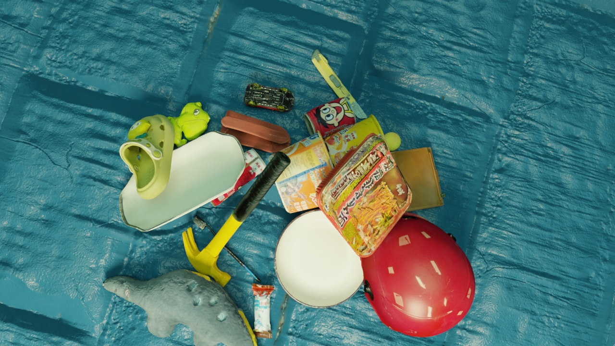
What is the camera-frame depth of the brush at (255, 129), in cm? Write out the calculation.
Edge pixels: (221, 122), (290, 144)
True size across the line of sight ≈ 14.9 cm
Apparent size = √((290 - 221)² + (144 - 122)²) = 72 px
Focal length ≈ 440 px
Distance from the camera = focal length × true size / apparent size = 440 × 14.9 / 72 = 91.1 cm
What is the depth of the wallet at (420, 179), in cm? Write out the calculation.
Edge pixels: (411, 148), (428, 208)
True size across the line of sight ≈ 13.1 cm
Apparent size = √((428 - 411)² + (208 - 148)²) = 62 px
Distance from the camera = focal length × true size / apparent size = 440 × 13.1 / 62 = 93.0 cm
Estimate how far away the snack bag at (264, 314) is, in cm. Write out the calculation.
Edge pixels: (263, 284), (260, 337)
True size across the line of sight ≈ 10.5 cm
Apparent size = √((263 - 260)² + (337 - 284)²) = 53 px
Distance from the camera = focal length × true size / apparent size = 440 × 10.5 / 53 = 87.2 cm
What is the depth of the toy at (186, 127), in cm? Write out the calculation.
Edge pixels: (174, 141), (210, 117)
True size across the line of sight ≈ 9.0 cm
Apparent size = √((210 - 174)² + (141 - 117)²) = 43 px
Distance from the camera = focal length × true size / apparent size = 440 × 9.0 / 43 = 92.1 cm
